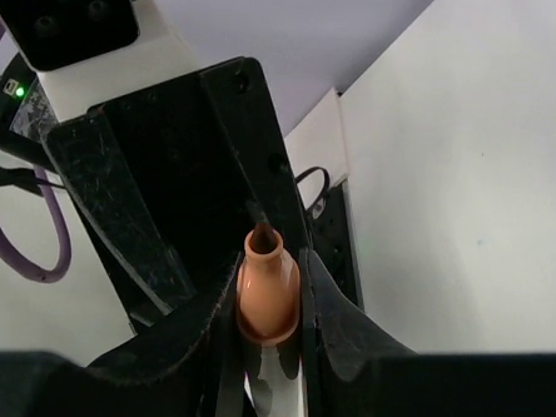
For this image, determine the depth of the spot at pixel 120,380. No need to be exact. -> 4 centimeters
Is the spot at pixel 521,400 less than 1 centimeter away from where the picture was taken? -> no
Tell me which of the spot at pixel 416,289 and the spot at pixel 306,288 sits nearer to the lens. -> the spot at pixel 306,288
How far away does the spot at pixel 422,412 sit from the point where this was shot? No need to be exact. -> 3 centimeters
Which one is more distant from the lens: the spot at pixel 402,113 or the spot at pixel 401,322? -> the spot at pixel 402,113
